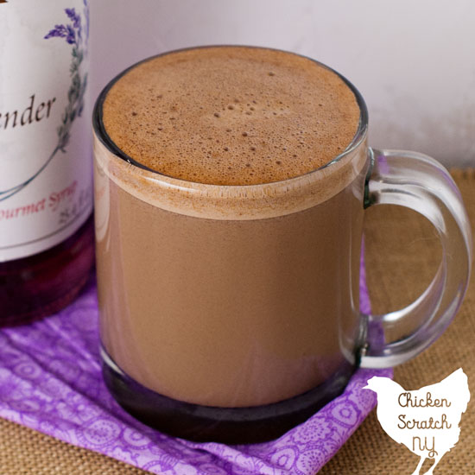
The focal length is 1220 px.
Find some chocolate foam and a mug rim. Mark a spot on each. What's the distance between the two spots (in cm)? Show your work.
Chocolate foam: pixel (208, 171), depth: about 34.9 cm
Mug rim: pixel (157, 174), depth: about 34.8 cm
Difference in the image plane: about 1.5 cm
Depth difference = 34.9 - 34.8 = 0.1 cm
Distance = sqrt(difference in the image plane^2 + depth difference^2) = sqrt(1.5^2 + 0.1^2) = 1.5 cm
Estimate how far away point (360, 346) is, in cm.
41.3
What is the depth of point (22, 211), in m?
0.428
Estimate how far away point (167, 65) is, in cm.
39.8
